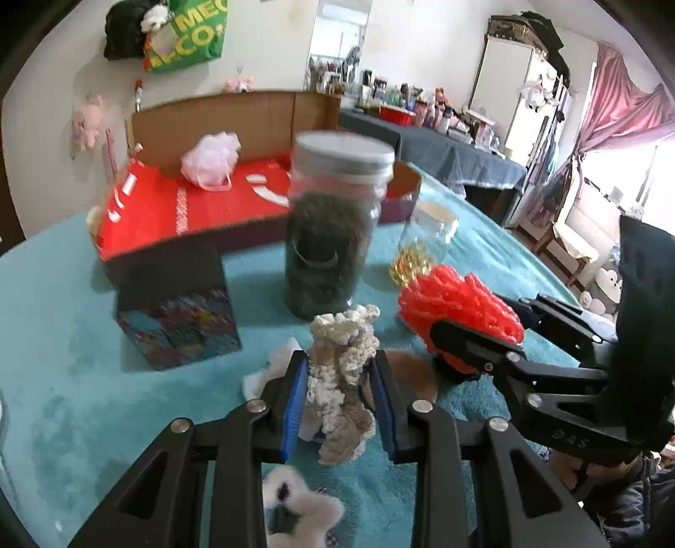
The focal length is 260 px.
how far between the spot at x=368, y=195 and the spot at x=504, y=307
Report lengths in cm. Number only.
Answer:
10.1
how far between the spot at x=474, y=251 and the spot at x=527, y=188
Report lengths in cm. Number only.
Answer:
224.6
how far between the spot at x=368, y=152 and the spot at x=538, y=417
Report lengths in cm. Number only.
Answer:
14.4
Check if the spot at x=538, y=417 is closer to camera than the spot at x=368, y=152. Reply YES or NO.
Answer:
YES.
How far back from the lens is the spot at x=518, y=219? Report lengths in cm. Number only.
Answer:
207.6
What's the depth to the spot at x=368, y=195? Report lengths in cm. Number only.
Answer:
13.0
